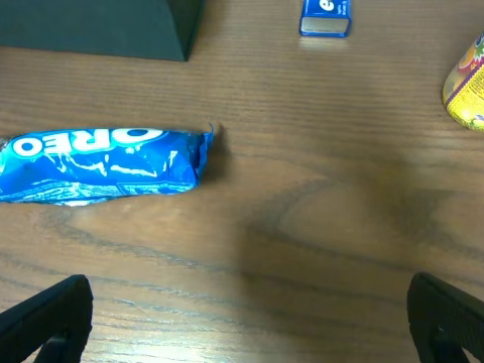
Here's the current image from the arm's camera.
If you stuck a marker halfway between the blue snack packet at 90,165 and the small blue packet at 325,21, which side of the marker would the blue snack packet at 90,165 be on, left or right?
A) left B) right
A) left
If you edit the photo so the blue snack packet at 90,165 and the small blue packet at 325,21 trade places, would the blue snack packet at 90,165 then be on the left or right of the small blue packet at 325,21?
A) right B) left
A) right
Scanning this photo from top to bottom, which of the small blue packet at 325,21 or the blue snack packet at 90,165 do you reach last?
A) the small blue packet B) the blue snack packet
B) the blue snack packet
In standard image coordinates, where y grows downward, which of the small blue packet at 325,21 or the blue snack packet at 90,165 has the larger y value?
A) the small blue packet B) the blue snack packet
B) the blue snack packet
